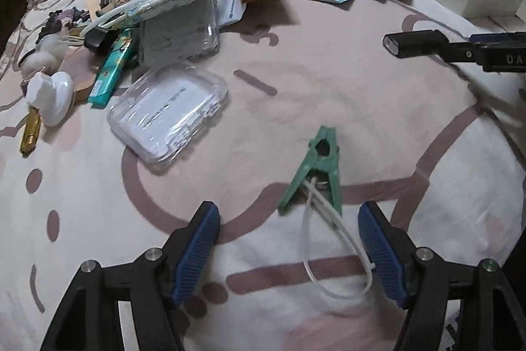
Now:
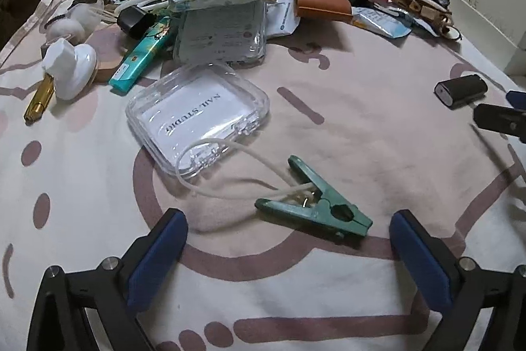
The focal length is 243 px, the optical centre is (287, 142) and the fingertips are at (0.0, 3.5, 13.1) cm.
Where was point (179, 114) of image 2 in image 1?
[152, 111]
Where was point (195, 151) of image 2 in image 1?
[169, 138]
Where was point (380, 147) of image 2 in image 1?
[330, 105]
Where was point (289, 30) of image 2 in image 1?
[238, 17]
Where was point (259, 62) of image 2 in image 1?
[215, 52]
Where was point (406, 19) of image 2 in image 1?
out of view
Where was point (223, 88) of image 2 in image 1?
[186, 81]
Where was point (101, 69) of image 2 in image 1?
[79, 90]
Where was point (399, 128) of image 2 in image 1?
[348, 85]
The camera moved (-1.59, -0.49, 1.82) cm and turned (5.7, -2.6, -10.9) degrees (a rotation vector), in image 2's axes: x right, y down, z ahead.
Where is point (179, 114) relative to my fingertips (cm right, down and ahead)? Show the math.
In image 1: (152, 111)
Lens distortion: too large to triangulate
Estimated depth ≈ 13.5 cm
Right of the camera ≈ -6.4 cm
Down from the camera ≈ -1.7 cm
From the fingertips = (right, down, depth) - fingertips = (-6.4, -1.7, 13.5) - (0.0, 3.5, 13.1) = (-6.4, -5.2, 0.4) cm
Would the fingertips close on that exact spot? no
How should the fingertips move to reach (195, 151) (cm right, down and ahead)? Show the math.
In image 1: (169, 138)
Lens distortion: too large to triangulate
Estimated depth ≈ 12.2 cm
Right of the camera ≈ -4.8 cm
Down from the camera ≈ 0.5 cm
From the fingertips = (right, down, depth) - fingertips = (-4.8, 0.5, 12.2) - (0.0, 3.5, 13.1) = (-4.8, -3.0, -0.9) cm
Would the fingertips close on that exact spot? no
